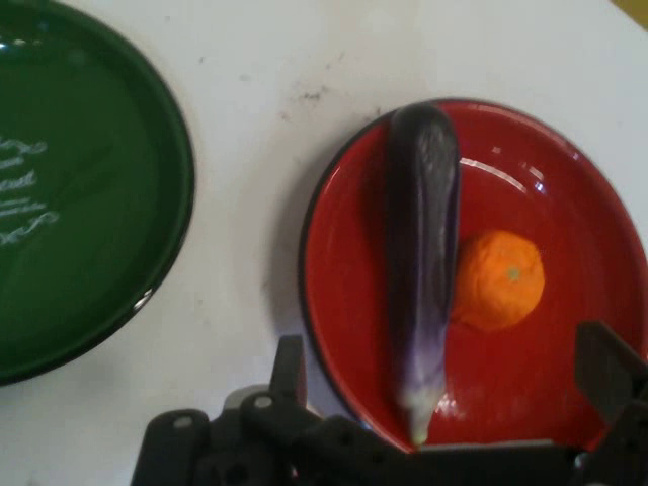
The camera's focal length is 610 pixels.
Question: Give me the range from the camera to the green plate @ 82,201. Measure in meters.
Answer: Approx. 0.358 meters.

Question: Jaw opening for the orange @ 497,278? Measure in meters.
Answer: Approx. 0.052 meters.

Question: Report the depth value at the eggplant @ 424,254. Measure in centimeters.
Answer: Approx. 36.4 centimeters.

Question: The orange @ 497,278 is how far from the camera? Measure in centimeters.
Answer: Approx. 37.3 centimeters.

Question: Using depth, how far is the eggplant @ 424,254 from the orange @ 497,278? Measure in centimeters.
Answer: Approx. 4.9 centimeters.

